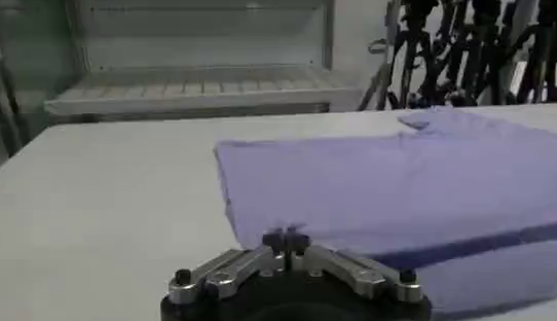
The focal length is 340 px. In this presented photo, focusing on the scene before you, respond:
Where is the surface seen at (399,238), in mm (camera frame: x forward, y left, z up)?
(319, -111, -72)

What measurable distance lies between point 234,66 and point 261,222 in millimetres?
1061

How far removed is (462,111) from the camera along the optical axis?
0.67 m

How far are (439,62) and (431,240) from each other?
0.94m

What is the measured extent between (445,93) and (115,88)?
112.4cm

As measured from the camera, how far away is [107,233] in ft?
1.03

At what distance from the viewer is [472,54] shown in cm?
125.4

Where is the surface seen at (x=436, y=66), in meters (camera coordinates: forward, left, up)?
(1.083, -0.496, 0.297)

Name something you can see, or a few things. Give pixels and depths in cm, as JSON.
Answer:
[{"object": "T-shirt", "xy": [417, 183], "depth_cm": 41.4}]

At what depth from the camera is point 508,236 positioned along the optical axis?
0.33 metres

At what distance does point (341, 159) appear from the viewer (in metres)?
0.47

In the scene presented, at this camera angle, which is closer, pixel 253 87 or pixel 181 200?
pixel 181 200

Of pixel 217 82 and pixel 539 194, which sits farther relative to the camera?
pixel 217 82

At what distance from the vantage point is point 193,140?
51.5cm

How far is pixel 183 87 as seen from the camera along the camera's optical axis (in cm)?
103.3

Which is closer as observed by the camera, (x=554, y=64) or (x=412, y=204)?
(x=412, y=204)

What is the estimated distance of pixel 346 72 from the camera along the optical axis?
1368 millimetres

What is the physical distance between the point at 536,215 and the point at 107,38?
50.41 inches
